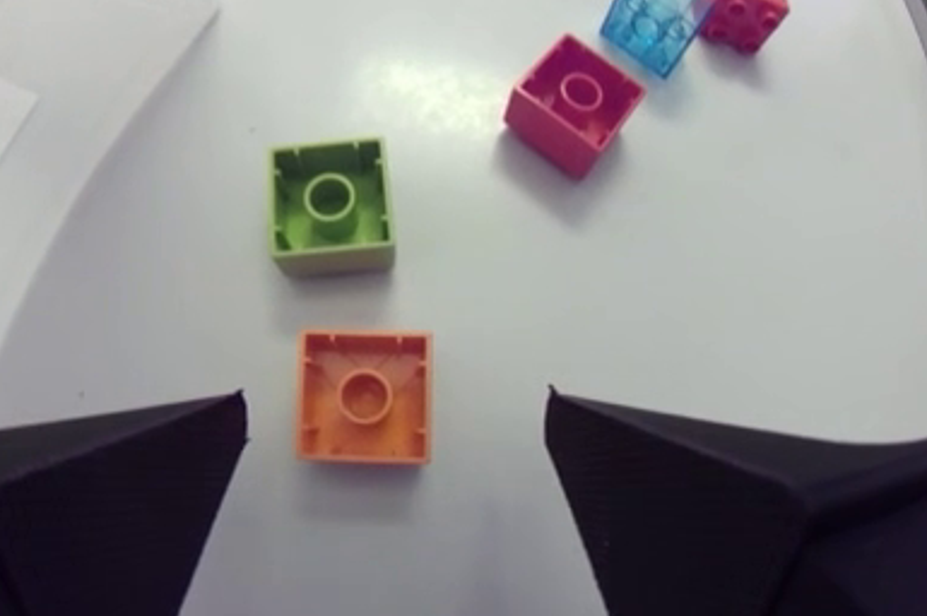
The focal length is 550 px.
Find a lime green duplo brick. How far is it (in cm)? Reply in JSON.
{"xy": [333, 224], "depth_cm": 13.9}
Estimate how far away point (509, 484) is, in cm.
14.0
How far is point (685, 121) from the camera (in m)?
0.173
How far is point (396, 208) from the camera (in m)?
0.163
